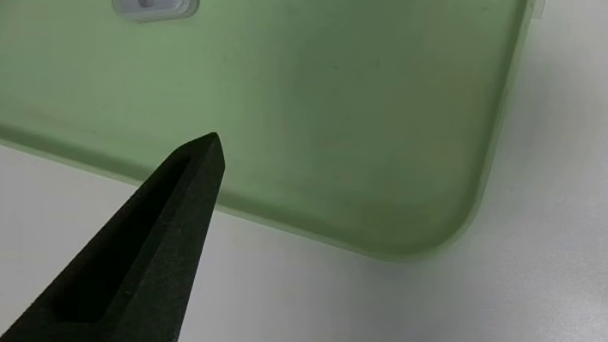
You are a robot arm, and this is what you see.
For point [161, 158] and point [548, 123], how much farther from the camera is the first in inches? A rough figure will do. Leave out the unit.
2
what depth is point [535, 54] at
Give it in inches. A rough figure will do. Leave out the unit.
8
Let me know whether point [430, 57] is farther from the camera than 7 inches.
Yes
